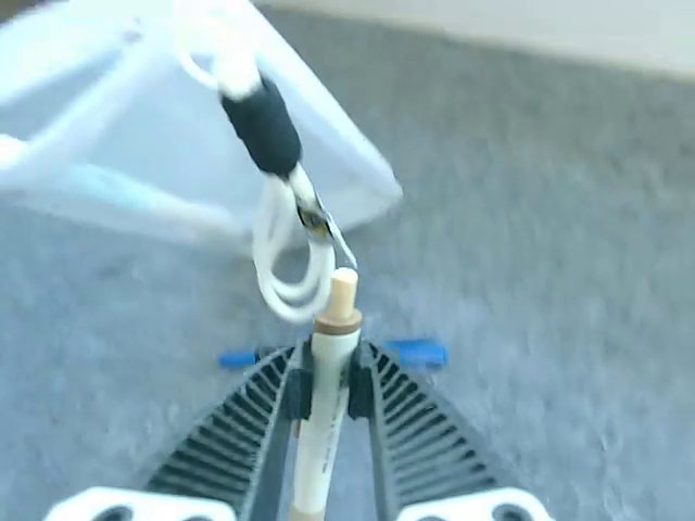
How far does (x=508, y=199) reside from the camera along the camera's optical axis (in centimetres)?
34.2

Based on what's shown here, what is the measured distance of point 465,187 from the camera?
35.6 cm

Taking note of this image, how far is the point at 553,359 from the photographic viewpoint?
0.897 feet

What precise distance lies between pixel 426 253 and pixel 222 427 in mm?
246

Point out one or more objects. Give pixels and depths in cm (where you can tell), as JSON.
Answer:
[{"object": "cream pen", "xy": [332, 338], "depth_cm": 12.2}, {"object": "cable", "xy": [285, 232]}]

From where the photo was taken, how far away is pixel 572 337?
27.9 centimetres

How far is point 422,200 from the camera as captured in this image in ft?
1.17

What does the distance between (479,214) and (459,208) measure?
1.4 centimetres

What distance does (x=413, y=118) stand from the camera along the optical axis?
1.333 ft

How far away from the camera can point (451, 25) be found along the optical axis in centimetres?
44.8

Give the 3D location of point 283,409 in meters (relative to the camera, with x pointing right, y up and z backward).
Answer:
(-0.018, -0.033, -0.109)

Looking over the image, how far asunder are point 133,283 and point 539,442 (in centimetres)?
29.3

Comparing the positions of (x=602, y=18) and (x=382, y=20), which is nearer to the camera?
(x=602, y=18)

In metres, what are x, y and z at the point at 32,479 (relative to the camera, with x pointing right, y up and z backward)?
(-0.198, -0.131, -0.293)

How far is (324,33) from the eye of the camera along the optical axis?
501mm

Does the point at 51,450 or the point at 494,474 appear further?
the point at 51,450

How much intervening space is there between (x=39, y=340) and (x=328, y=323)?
0.32 meters
